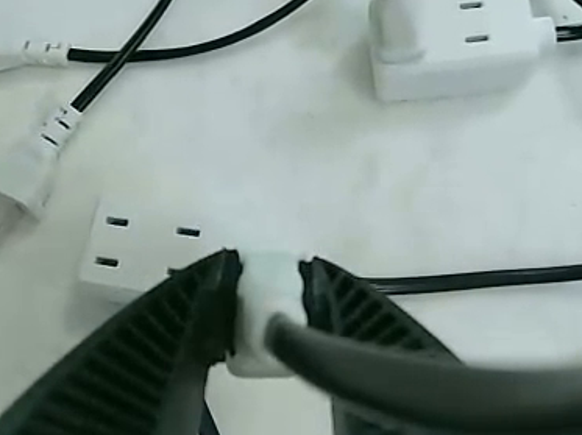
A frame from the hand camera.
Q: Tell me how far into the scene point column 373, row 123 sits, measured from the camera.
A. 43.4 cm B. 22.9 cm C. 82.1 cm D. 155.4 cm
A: B
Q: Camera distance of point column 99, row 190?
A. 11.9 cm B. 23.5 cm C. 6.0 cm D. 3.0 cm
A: B
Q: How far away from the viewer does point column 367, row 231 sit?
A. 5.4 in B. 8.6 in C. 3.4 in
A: B
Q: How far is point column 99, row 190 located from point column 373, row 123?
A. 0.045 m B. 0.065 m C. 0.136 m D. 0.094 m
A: D
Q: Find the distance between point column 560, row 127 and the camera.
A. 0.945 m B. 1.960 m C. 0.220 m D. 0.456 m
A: C
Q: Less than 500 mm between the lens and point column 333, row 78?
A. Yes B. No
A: A
